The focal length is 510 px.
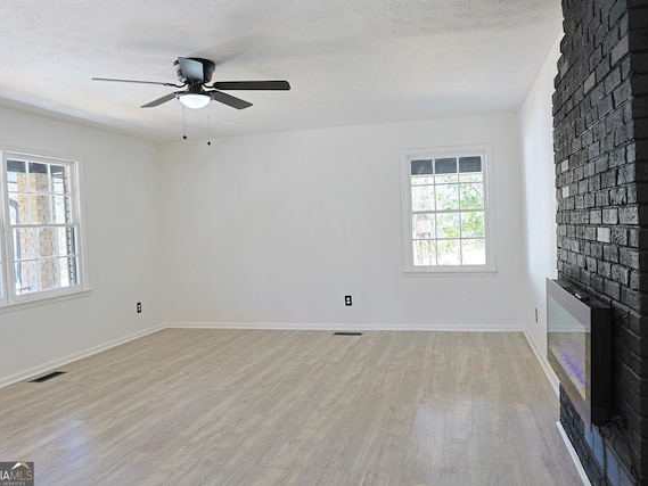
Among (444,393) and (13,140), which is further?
(13,140)

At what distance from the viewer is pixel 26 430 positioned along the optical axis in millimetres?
3329

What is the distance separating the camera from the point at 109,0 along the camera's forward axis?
98.9 inches

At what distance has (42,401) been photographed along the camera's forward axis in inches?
155

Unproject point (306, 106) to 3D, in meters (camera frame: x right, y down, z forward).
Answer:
(-0.17, -1.33, 4.95)

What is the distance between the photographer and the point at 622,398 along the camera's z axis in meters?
1.78

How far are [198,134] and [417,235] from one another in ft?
9.68

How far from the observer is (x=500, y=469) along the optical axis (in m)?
2.59

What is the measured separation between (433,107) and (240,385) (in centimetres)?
331

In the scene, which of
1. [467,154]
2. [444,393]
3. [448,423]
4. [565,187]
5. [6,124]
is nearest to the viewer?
[565,187]

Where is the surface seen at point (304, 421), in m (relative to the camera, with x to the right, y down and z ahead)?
(-0.13, 1.17, 3.31)

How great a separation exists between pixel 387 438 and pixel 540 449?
0.84 m

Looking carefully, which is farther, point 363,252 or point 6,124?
point 363,252

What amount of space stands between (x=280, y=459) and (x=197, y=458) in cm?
47

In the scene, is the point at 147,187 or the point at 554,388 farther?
the point at 147,187

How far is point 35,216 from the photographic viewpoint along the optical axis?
4931 mm

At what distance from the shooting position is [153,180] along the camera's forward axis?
6.68 m

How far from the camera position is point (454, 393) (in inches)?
148

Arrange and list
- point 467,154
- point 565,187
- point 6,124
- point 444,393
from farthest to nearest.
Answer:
point 467,154 → point 6,124 → point 444,393 → point 565,187

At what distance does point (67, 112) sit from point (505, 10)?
13.0ft

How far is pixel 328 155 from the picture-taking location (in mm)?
6195

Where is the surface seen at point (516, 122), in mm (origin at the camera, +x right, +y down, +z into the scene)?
(2141, -1343, 5629)

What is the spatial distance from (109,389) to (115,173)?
2779mm
